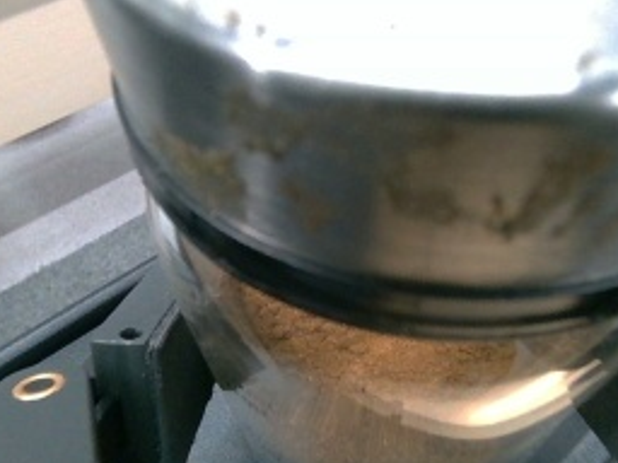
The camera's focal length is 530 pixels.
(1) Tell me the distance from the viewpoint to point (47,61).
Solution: 1607 mm, roughly.
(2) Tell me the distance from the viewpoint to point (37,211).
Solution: 1750 mm, roughly.
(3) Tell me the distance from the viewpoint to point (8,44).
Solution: 1510 mm, roughly.
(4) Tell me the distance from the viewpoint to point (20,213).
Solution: 1754 mm, roughly.
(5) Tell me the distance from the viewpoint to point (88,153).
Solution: 1954 mm, roughly.
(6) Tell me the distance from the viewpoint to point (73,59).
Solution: 1669 mm, roughly.
